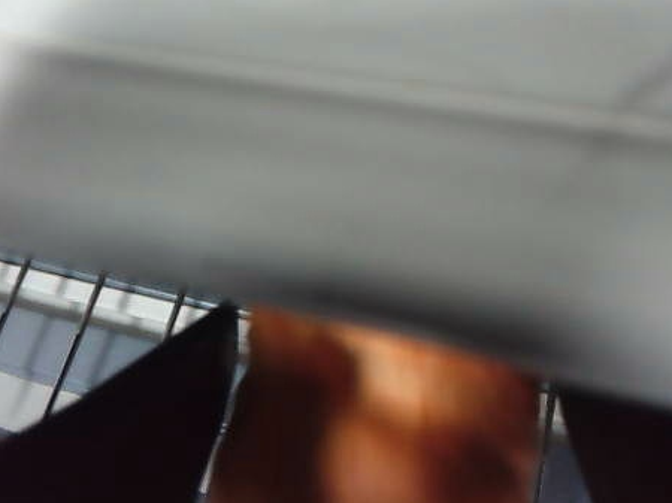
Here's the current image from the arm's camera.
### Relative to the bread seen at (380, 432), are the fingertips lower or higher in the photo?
Higher

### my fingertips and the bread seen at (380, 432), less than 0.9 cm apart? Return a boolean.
False

